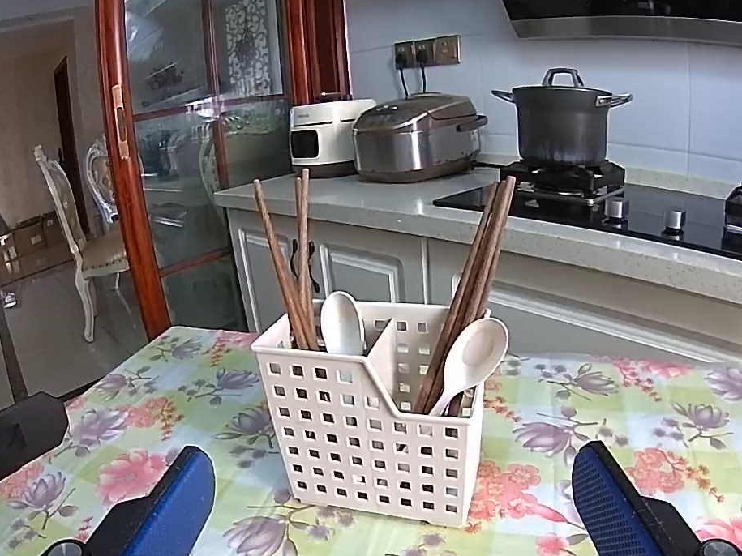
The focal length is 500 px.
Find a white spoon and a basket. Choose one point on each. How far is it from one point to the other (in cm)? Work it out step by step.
White spoon: at (479, 346), depth ≈ 32.9 cm
Basket: at (353, 445), depth ≈ 34.1 cm
Offset in the image plane ≈ 11.0 cm
Depth offset = 34.1 - 32.9 = 1.2 cm
Distance = √(offset in the image plane² + depth offset²) = √(11.0² + 1.2²) = 11.1 cm
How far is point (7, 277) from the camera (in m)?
3.91
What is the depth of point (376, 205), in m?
1.00
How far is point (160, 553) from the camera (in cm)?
8.4
